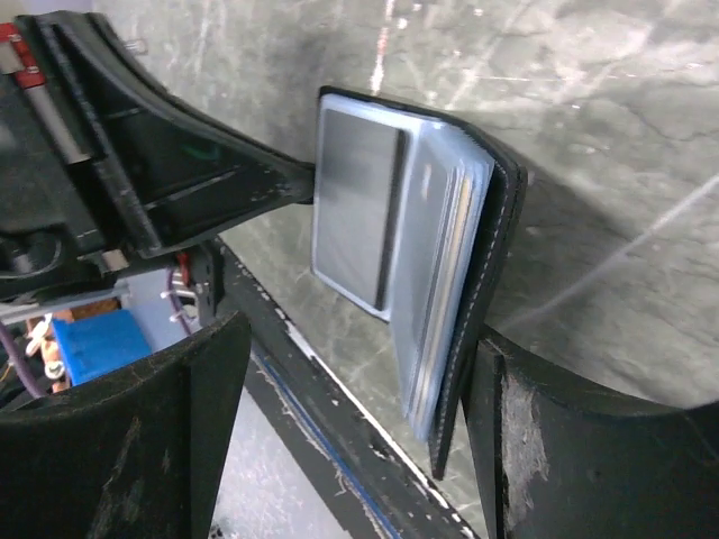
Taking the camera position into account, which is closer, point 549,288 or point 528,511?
point 528,511

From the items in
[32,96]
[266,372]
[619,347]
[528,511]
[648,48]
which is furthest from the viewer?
[266,372]

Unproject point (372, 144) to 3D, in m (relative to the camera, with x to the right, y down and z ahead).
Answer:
(0.002, -0.052, 0.189)

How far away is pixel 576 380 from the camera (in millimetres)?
85

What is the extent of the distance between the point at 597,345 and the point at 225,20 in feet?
0.923

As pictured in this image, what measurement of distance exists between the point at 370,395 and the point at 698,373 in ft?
0.543

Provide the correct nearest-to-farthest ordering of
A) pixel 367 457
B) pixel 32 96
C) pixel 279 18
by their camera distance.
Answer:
1. pixel 32 96
2. pixel 279 18
3. pixel 367 457

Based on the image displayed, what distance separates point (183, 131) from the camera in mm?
193

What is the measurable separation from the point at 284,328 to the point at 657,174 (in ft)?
0.819

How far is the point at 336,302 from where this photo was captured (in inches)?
10.10

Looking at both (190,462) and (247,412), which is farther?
(247,412)

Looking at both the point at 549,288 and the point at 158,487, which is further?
the point at 549,288

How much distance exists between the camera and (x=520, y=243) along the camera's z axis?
15.5 centimetres

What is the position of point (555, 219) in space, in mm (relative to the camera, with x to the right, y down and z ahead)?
(61, -15, 144)

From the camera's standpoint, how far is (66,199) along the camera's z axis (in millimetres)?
172

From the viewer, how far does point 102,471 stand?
68mm

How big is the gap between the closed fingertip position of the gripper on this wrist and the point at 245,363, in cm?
4.1

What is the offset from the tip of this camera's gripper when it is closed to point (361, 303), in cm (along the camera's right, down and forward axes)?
(0.0, 0.2, 7.3)

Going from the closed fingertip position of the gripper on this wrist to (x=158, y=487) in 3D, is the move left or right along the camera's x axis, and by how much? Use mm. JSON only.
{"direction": "left", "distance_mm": 38}

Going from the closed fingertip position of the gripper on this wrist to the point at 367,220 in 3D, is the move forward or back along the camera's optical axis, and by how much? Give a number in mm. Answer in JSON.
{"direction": "forward", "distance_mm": 54}

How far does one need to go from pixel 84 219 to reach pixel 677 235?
206 mm

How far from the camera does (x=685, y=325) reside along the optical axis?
0.121m

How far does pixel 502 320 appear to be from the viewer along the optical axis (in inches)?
6.66

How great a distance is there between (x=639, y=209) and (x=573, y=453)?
0.088 m

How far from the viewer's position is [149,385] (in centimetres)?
8.5

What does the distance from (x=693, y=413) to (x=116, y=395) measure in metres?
0.086

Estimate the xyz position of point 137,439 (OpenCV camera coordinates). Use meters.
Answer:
(-0.041, 0.031, 0.078)
